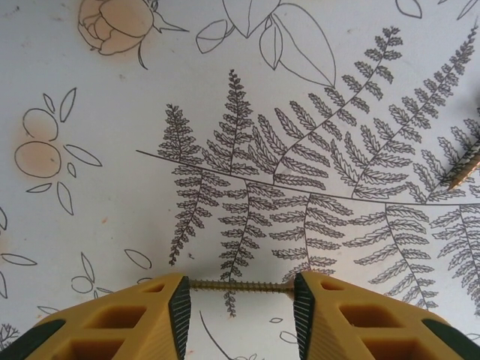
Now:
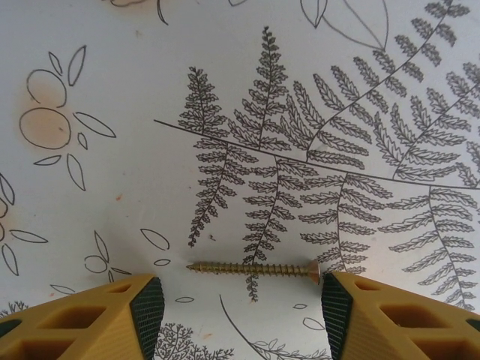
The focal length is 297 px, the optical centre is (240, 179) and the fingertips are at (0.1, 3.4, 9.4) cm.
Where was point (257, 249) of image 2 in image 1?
[233, 265]
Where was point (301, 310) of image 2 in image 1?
[277, 323]
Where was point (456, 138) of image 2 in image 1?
[403, 160]
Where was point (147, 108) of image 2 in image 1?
[130, 140]
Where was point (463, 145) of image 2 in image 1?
[410, 166]
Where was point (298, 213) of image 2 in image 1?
[268, 231]
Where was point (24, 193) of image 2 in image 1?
[16, 218]
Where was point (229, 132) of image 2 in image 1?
[203, 159]
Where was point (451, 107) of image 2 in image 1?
[396, 134]
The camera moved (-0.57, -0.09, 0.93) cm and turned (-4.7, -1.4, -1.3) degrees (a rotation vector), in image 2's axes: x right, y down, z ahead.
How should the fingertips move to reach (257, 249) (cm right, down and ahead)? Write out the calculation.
Match in image 1: (233, 265)
Lens distortion: small
With the camera's turn undone = (233, 265) rotated by (4.7, 1.4, 1.3) degrees = (239, 239)
Disparity in x = 239 - 257 = -18 px
Pixels from centre = 239 - 240 = -1 px
Depth = (focal length × move right - pixels from centre × move ahead) / disparity = (297 × (-0.57) - (-1) × 0.93) / (-18) = (-169.29 - (-0.93)) / (-18) = -168.36 / (-18) = 9.4 cm
Right of the camera = (x - centre x) × depth / focal length = (257 - 240) × 9.4 / 297 = 0.5 cm
Down from the camera = (y - centre y) × depth / focal length = (249 - 179) × 9.4 / 297 = 2.2 cm
Offset = (right, down, depth) - fingertips = (0.5, 2.2, 9.4) - (0.1, 3.4, 9.4) = (0.4, -1.2, 0.0) cm
Would the fingertips close on that exact spot? maybe
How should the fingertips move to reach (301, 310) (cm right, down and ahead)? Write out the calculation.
Match in image 1: (277, 323)
Lens distortion: small
With the camera's turn undone = (277, 323) rotated by (4.7, 1.4, 1.3) degrees = (280, 295)
Disparity in x = 280 - 301 = -21 px
Pixels from centre = 280 - 240 = 40 px
Depth = (focal length × move right - pixels from centre × move ahead) / disparity = (297 × (-0.57) - 40 × 0.93) / (-21) = (-169.29 - 37.2) / (-21) = -206.49 / (-21) = 9.8 cm
Right of the camera = (x - centre x) × depth / focal length = (301 - 240) × 9.8 / 297 = 2.0 cm
Down from the camera = (y - centre y) × depth / focal length = (310 - 179) × 9.8 / 297 = 4.3 cm
Offset = (right, down, depth) - fingertips = (2.0, 4.3, 9.8) - (0.1, 3.4, 9.4) = (1.9, 0.9, 0.4) cm
Would the fingertips close on that exact spot? maybe
